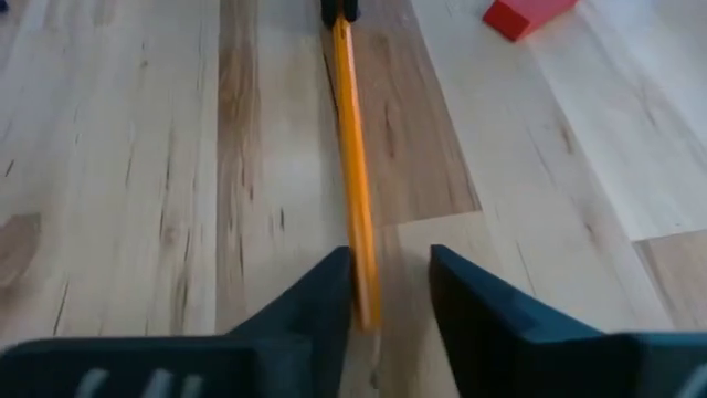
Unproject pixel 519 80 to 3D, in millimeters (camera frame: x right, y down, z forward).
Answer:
(56, -42, 125)

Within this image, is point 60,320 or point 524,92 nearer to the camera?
point 60,320

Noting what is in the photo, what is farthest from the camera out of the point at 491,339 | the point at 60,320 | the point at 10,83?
the point at 10,83

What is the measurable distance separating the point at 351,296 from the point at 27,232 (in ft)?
0.313

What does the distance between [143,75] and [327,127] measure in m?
0.069

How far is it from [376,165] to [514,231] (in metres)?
0.045

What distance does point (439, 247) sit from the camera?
0.103 metres

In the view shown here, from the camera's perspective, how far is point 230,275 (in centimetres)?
9.8

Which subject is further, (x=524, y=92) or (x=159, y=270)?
(x=524, y=92)

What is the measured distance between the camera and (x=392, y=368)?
0.089 m

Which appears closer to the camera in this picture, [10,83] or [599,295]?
[599,295]

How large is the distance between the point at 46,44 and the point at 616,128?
20.3 cm

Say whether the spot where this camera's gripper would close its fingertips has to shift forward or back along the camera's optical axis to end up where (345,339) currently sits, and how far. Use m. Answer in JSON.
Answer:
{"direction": "back", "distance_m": 0.021}

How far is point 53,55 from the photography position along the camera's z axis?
0.420ft

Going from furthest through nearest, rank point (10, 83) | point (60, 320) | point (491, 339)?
point (10, 83) → point (60, 320) → point (491, 339)

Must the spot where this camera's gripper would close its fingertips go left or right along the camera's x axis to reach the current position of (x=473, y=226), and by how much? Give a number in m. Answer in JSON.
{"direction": "right", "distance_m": 0.022}

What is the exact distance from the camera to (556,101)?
0.122 meters

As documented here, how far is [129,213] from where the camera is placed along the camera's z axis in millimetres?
105

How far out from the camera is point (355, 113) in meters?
0.114

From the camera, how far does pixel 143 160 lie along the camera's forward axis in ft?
0.366

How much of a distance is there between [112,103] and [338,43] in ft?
0.262

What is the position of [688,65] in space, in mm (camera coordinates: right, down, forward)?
(118, -48, 128)

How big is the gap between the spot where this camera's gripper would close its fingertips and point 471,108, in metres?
0.057

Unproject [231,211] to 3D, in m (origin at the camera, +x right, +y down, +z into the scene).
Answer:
(-0.038, 0.004, 0.105)

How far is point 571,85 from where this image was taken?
0.407 feet

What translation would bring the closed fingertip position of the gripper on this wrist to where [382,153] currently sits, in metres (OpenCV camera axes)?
(-0.003, -0.033, 0.004)

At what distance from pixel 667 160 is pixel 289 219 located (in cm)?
12.0
